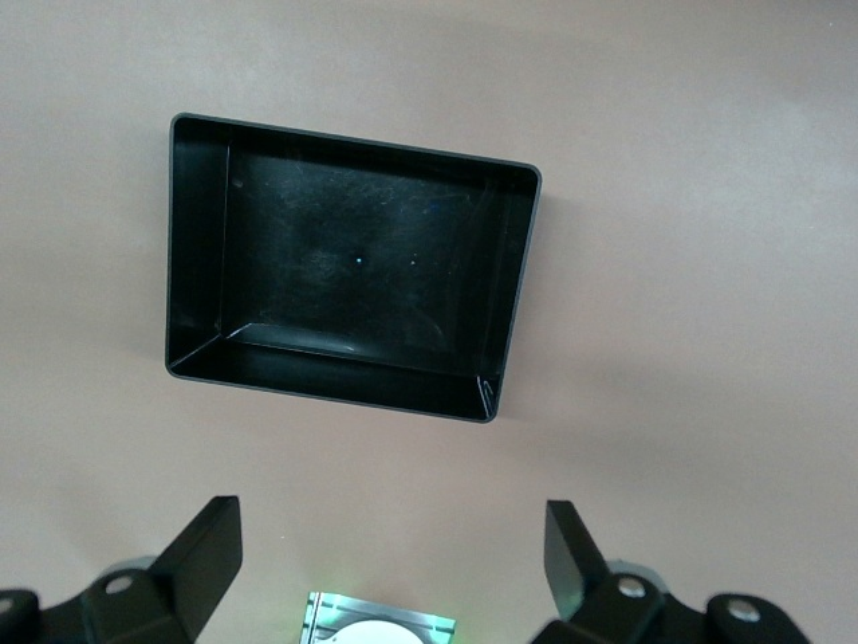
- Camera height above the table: 56.1 cm
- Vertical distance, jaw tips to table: 41.7 cm
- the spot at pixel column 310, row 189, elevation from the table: 1.5 cm
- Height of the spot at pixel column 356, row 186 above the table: 1.5 cm
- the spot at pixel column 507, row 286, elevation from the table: 3.1 cm
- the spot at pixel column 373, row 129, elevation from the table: 0.0 cm
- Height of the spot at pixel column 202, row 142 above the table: 5.9 cm
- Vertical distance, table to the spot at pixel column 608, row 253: 0.0 cm
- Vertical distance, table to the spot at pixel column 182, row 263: 8.5 cm
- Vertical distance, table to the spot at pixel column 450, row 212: 1.5 cm
